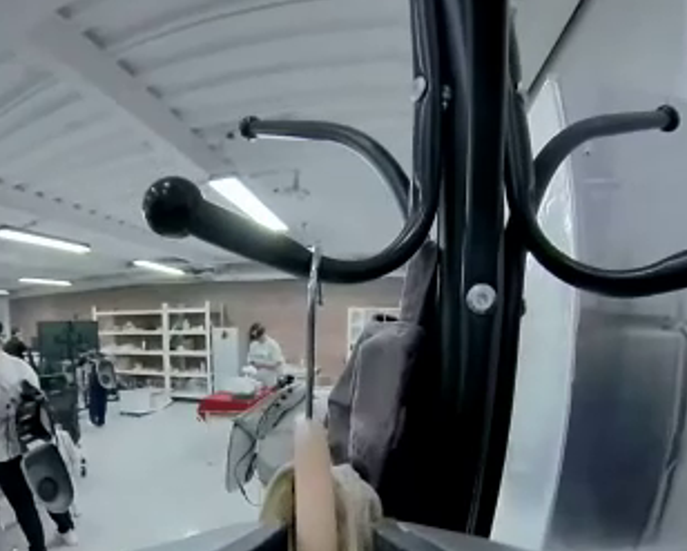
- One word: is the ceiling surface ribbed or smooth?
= Ribbed
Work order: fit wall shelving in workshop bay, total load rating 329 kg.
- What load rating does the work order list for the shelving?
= 329 kg
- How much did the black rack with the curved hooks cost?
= Can't tell from the photo.
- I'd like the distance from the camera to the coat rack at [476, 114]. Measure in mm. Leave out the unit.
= 125
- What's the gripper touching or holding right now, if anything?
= It seems to be at a pale, rod-like piece below a thin metal hook hanging on the black curved arm, though a firm grip isn't clear.
